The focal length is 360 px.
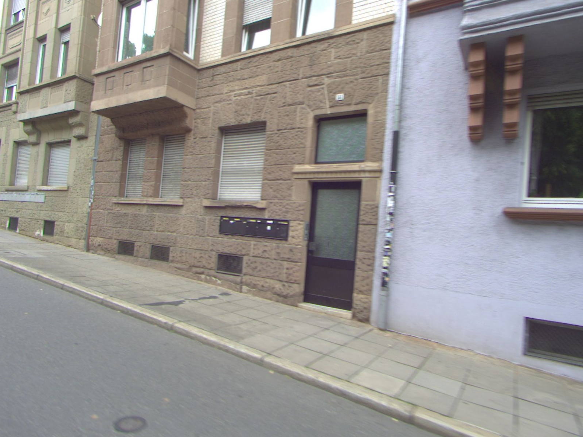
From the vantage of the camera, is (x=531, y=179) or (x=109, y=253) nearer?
(x=531, y=179)

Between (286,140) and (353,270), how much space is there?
9.18ft

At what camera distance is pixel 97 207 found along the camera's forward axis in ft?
35.2

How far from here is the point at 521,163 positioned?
5.12 m

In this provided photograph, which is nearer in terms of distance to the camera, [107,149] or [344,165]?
[344,165]

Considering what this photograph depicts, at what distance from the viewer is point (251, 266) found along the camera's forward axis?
7469mm

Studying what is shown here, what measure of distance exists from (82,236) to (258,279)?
6.83 metres

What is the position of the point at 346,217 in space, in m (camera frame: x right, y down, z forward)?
(1.01, -0.01, 6.56)

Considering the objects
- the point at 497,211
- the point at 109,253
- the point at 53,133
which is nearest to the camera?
the point at 497,211

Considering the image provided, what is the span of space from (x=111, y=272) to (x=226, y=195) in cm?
300

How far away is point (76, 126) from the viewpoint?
11386mm

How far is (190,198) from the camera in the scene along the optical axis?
8616 mm

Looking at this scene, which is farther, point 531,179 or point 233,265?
point 233,265

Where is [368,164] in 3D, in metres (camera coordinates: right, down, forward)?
(1.34, -0.91, 6.23)

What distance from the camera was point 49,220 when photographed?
1230 cm

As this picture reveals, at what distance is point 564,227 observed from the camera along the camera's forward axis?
15.7ft

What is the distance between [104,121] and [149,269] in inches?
195

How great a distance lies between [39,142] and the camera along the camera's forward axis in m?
12.9

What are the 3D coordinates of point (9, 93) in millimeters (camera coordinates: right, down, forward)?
(-11985, -5127, 15601)

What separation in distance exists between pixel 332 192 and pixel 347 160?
1.19 metres

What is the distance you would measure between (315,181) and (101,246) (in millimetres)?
7057

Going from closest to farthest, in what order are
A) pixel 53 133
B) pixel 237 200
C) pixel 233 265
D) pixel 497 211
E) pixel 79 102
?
pixel 497 211 → pixel 237 200 → pixel 233 265 → pixel 79 102 → pixel 53 133

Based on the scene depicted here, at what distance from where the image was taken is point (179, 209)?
8796 millimetres
